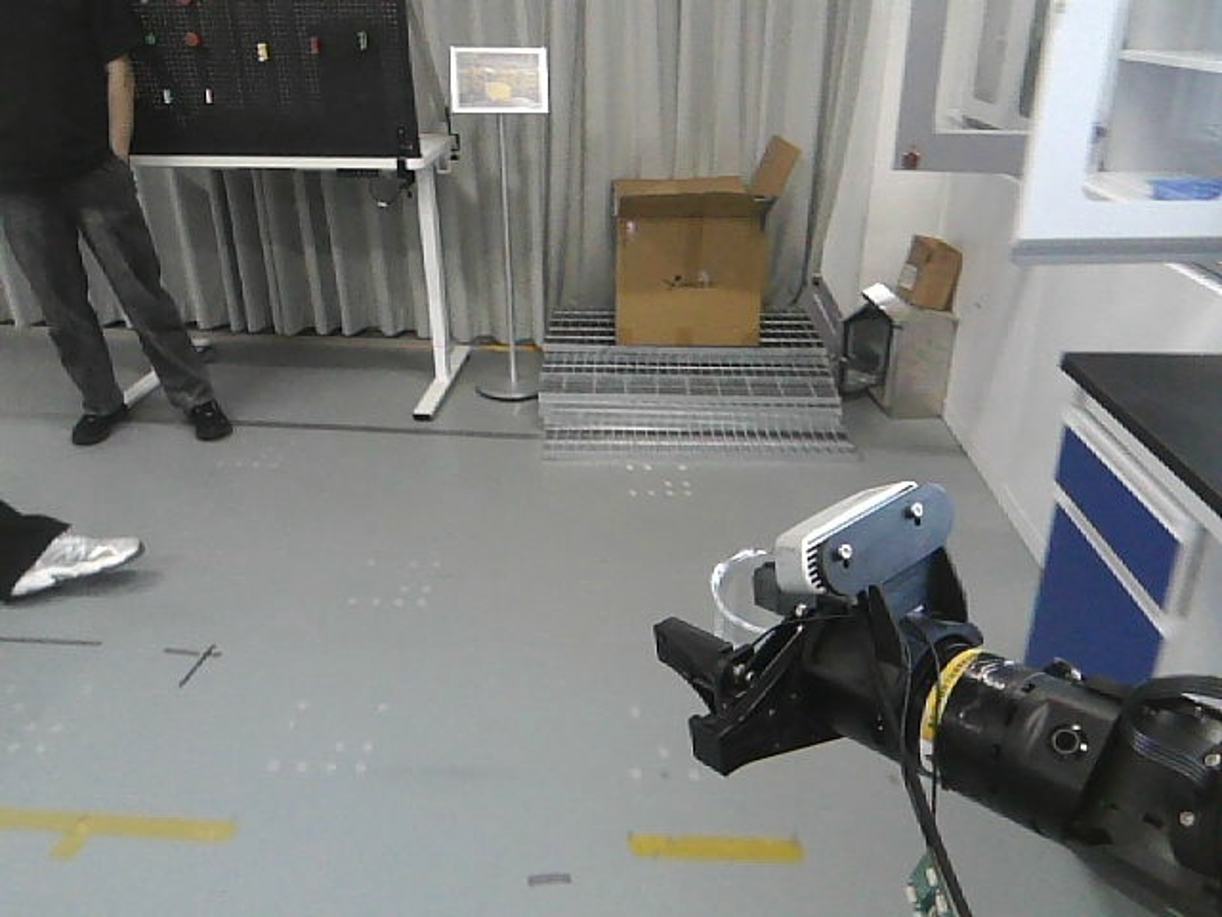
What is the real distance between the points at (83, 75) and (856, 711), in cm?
294.8
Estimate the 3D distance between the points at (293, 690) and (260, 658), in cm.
14.6
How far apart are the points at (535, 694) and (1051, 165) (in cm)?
136.5
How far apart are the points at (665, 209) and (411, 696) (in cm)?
184.6
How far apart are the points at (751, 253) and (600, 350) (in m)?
0.591
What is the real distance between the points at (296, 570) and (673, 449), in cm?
118.2
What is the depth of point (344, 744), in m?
1.827
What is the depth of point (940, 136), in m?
2.348
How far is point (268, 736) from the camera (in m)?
1.836
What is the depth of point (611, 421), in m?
3.060
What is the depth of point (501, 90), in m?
2.904
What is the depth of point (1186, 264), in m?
1.651
